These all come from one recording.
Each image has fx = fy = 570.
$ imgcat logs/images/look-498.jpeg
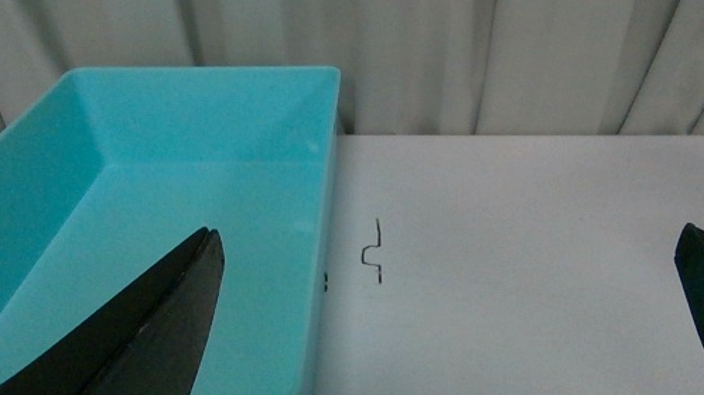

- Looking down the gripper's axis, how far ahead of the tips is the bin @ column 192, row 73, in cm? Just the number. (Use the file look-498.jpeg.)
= 37.6
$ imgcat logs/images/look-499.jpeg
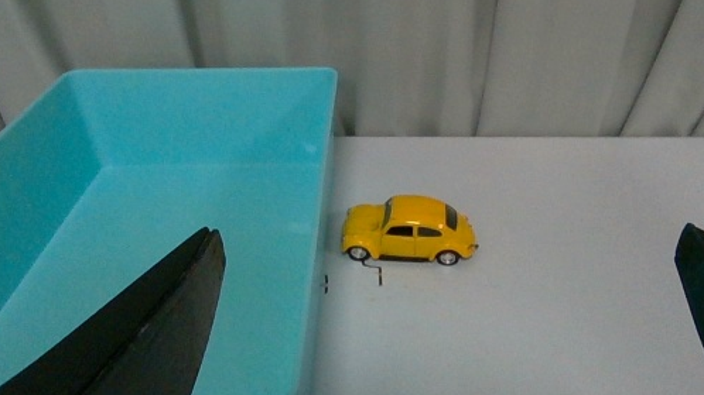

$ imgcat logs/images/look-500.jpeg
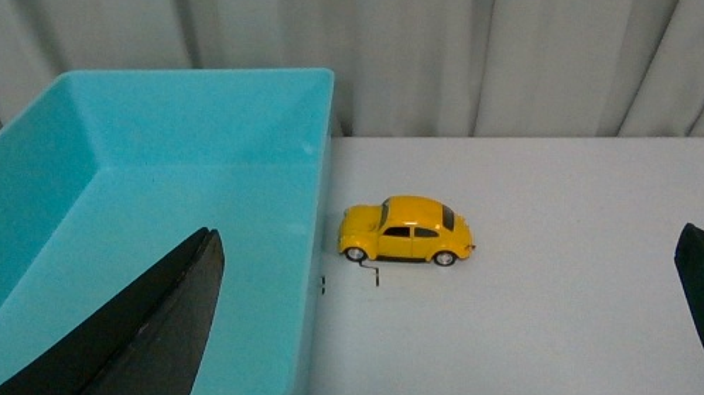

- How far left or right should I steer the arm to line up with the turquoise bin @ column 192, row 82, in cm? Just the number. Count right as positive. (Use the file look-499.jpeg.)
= -18.4
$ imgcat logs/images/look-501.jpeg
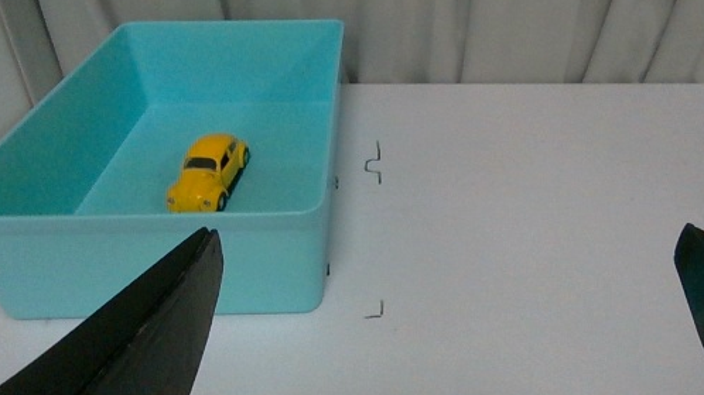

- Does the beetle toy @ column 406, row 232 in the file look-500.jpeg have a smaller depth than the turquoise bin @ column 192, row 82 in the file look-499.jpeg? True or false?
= true
